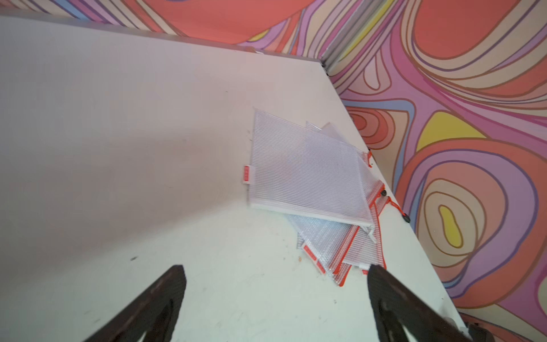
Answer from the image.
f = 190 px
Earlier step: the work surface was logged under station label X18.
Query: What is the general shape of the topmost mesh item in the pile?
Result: Roughly four-sided
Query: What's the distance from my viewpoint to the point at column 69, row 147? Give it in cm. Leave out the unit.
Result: 20.2
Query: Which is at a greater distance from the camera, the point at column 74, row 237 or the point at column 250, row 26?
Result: point at column 250, row 26
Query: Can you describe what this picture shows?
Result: A few white mesh pouches with red trim lie in a pile on a white surface, with a colorful swirly patterned backdrop behind it and two dark gripper fingers at the bottom edge.
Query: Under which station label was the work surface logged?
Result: The work surface was logged under station label X18.
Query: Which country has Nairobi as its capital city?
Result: Kenya
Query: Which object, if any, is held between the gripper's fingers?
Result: Nothing
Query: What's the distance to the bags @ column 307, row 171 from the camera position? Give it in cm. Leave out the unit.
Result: 34.9
